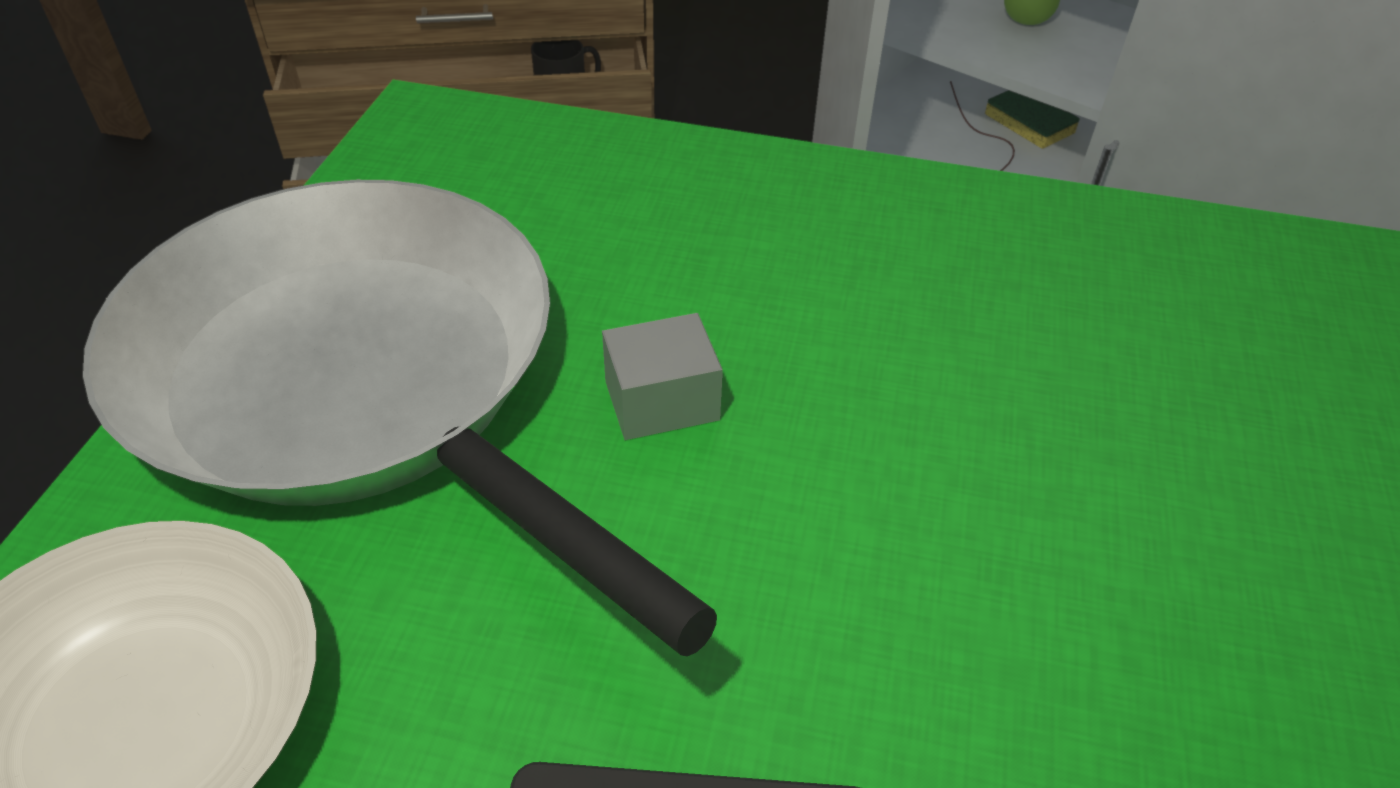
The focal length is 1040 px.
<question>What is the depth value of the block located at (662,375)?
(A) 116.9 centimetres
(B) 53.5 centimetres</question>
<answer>(B) 53.5 centimetres</answer>
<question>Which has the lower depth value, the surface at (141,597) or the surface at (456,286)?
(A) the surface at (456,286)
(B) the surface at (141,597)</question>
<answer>(B) the surface at (141,597)</answer>
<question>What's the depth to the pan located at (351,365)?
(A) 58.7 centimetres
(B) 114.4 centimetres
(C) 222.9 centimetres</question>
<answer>(A) 58.7 centimetres</answer>
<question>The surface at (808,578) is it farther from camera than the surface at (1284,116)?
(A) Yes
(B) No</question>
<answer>(B) No</answer>
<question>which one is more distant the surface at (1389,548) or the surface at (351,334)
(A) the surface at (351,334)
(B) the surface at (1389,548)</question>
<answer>(A) the surface at (351,334)</answer>
